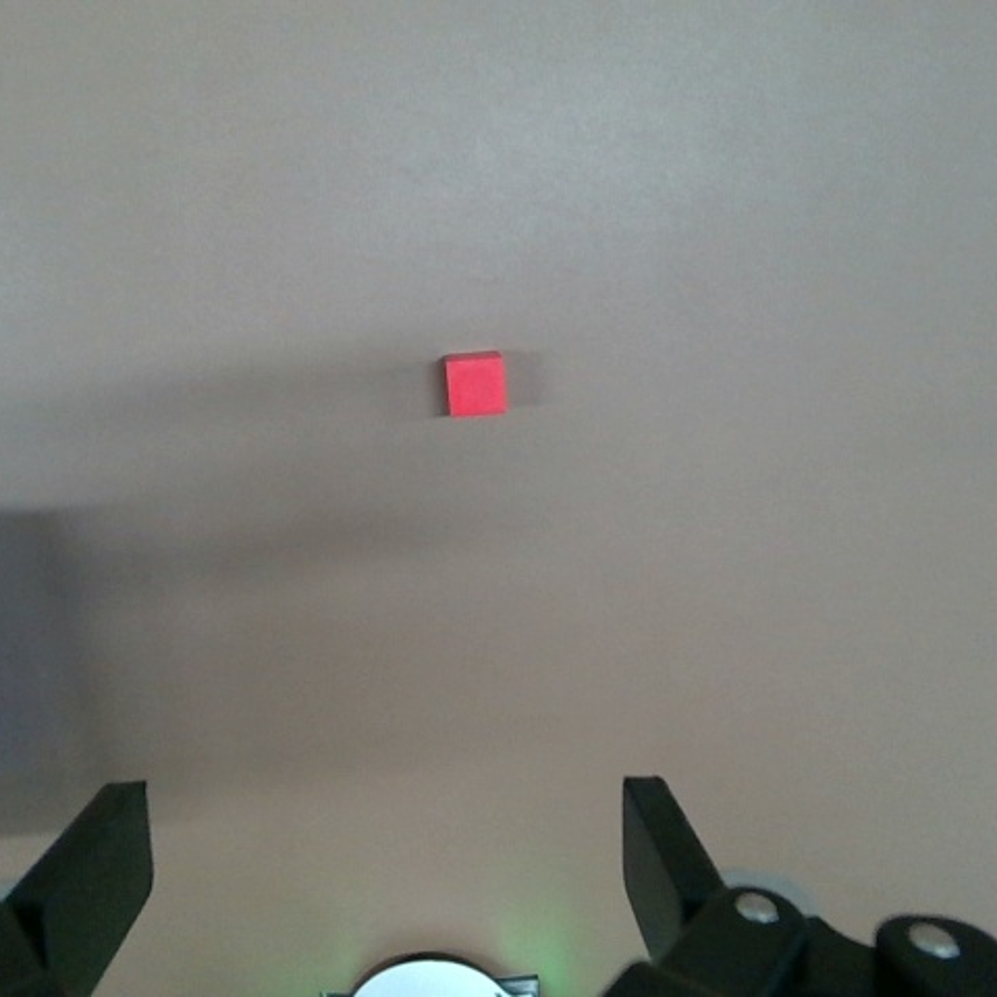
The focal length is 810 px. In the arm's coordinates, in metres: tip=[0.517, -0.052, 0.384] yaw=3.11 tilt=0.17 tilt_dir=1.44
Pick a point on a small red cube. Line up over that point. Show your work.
Small red cube: pixel (474, 374)
Going straight down, the gripper lands at: (428, 424)
Error right in the image ≈ 0.030 m
Error up in the image ≈ 0.037 m
Image right, in the arm's axes = (cos(yaw), sin(yaw)) = (cos(3.11), sin(3.11)) = (-1.000, 0.032)
Image up, in the arm's axes = (-sin(yaw), cos(yaw)) = (-0.032, -1.000)
Move = error right · image right + error up · image up = 0.030 · (-1.000, 0.032) + 0.037 · (-0.032, -1.000) = (-0.031, -0.036) m
Goal = tip + move = (0.517, -0.052) + (-0.031, -0.036) = (0.486, -0.088) m
Length of the move = √((-0.031)² + (-0.036)²) = 0.048 m
Lined up before moving (within 0.02 m)? 0.048 ≥ 0.02, so no
